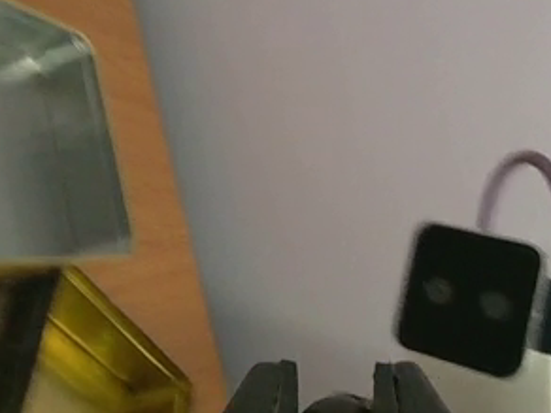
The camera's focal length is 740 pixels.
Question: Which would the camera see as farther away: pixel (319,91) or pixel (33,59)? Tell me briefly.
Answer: Pixel (319,91) is farther.

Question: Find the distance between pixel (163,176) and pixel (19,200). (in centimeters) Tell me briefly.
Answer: Approximately 24.5 centimetres.

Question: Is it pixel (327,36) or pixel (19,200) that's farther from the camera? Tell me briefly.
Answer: Pixel (327,36) sits farther back.

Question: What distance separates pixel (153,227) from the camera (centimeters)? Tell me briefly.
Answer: Depth: 72.9 centimetres.

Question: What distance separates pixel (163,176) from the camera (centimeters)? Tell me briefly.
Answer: Roughly 78.2 centimetres.

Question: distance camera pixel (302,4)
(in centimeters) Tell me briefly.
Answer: About 83.4 centimetres.

